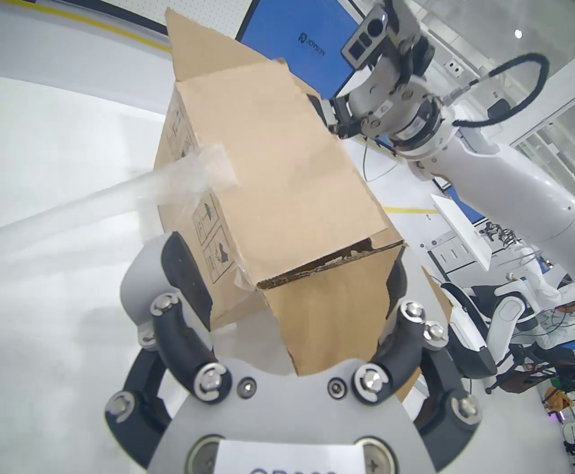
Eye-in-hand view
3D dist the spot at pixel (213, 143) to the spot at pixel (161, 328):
0.167 metres.
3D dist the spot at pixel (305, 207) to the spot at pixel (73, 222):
0.273 metres.
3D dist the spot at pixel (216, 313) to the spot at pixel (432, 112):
0.302 metres.
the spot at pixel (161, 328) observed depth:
0.068 metres.
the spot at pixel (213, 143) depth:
0.188 metres.
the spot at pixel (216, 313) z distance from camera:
0.194 metres.
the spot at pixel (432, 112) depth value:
0.223 metres.
